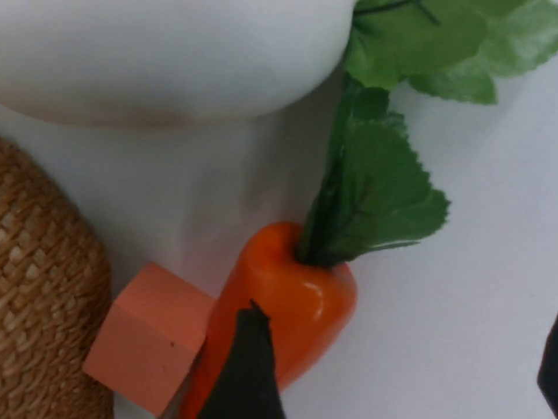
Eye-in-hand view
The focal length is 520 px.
- Check the length of the salmon cube. (Unit: centimetres)
- ~4.5 centimetres
- How wide is the salmon cube, for grasping purposes? (Unit: centimetres)
- ~3.2 centimetres
- Tell me how far into the scene the white radish sits, measured from the camera. (Unit: centimetres)
- ~14.1 centimetres
- How far off is the carrot from whoever took this picture? (Unit: centimetres)
- ~15.2 centimetres
